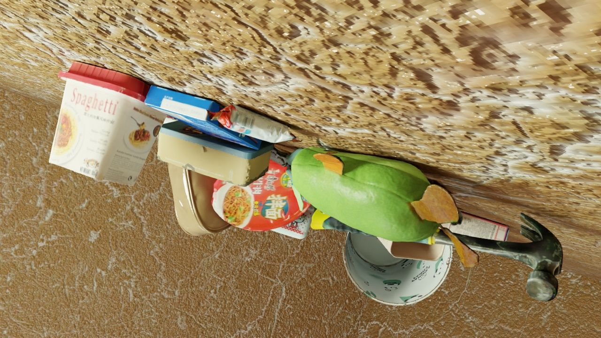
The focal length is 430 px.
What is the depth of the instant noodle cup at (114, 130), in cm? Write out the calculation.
Endpoints: (59, 112), (156, 138)
Physical size ≈ 12.4 cm
Size in pixels = √((156 - 59)² + (138 - 112)²) = 100 px
Depth = focal length × physical size / size in pixels = 430 × 12.4 / 100 = 53.3 cm
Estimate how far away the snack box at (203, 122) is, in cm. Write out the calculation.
Endpoints: (146, 95), (261, 141)
Physical size ≈ 15.7 cm
Size in pixels = √((261 - 146)² + (141 - 95)²) = 124 px
Depth = focal length × physical size / size in pixels = 430 × 15.7 / 124 = 54.4 cm
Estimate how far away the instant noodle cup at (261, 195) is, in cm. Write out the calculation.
Endpoints: (213, 209), (291, 180)
Physical size ≈ 15.8 cm
Size in pixels = √((291 - 213)² + (209 - 180)²) = 83 px
Depth = focal length × physical size / size in pixels = 430 × 15.8 / 83 = 81.9 cm
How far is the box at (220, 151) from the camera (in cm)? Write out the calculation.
Endpoints: (157, 141), (268, 167)
Physical size ≈ 17.6 cm
Size in pixels = √((268 - 157)² + (167 - 141)²) = 114 px
Depth = focal length × physical size / size in pixels = 430 × 17.6 / 114 = 66.4 cm
